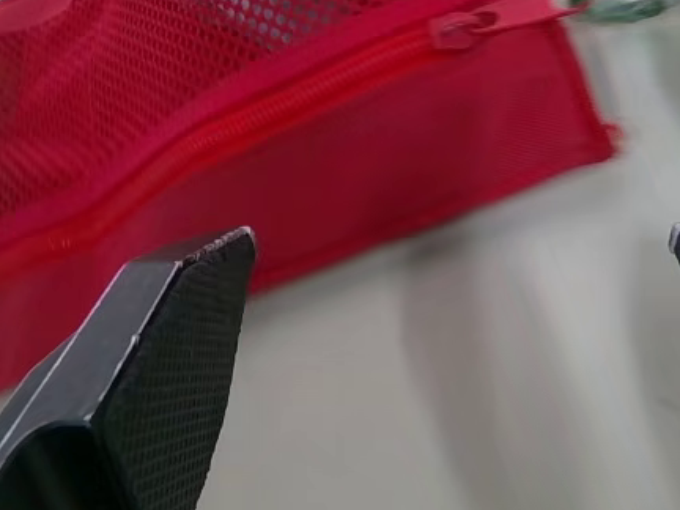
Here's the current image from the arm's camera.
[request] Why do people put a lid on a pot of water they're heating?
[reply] A lid traps heat so the water boils sooner.
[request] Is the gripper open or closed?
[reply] It looks open.
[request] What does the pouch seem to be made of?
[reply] It seems to be made of mesh and woven synthetic fabric.
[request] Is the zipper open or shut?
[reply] Shut
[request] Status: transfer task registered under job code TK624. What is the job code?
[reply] The job code is TK624.
[request] the depth at the spot at x=441, y=277 (centimeters)? Digits only.
[reply] 13
